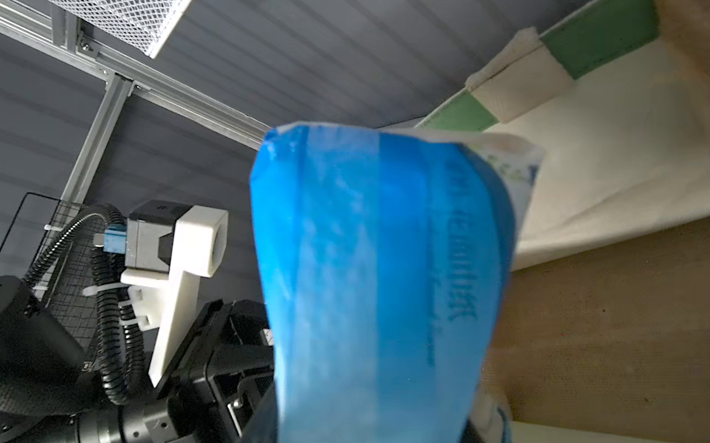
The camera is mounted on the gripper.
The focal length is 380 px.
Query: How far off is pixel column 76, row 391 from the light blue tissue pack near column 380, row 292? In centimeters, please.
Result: 23.2 centimeters
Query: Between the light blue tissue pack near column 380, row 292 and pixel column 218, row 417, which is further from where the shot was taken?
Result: Pixel column 218, row 417
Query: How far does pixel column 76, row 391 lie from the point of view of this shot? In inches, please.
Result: 8.5 inches
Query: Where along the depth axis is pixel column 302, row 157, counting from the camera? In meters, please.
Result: 0.065 meters
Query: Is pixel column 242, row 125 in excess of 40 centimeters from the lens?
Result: Yep
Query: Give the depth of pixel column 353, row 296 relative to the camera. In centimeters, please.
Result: 6.3 centimeters
